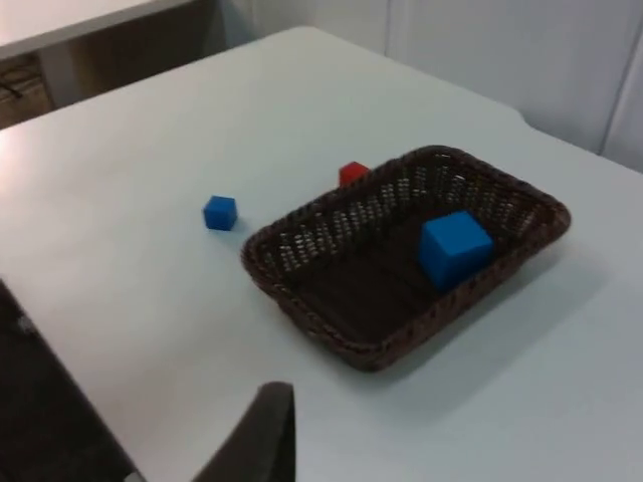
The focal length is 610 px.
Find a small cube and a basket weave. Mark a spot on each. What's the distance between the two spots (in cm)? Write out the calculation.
Small cube: pixel (456, 246), depth ≈ 57.4 cm
Basket weave: pixel (338, 265), depth ≈ 64.0 cm
Difference in the image plane ≈ 11.1 cm
Depth difference = 64.0 - 57.4 = 6.6 cm
Straight-line distance = √(difference in the image plane² + depth difference²) = √(11.1² + 6.6²) = 12.9 cm
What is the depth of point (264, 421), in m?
0.096
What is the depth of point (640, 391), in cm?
52.4
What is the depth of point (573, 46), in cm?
79.5
